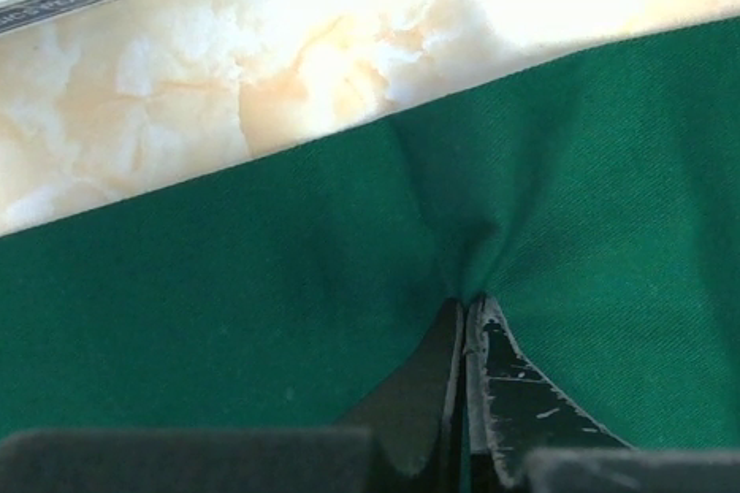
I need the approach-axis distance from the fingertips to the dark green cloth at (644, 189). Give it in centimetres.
1.5 cm

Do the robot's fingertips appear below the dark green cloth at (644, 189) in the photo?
yes

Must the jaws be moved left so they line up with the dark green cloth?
no

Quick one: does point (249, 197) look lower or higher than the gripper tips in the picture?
higher

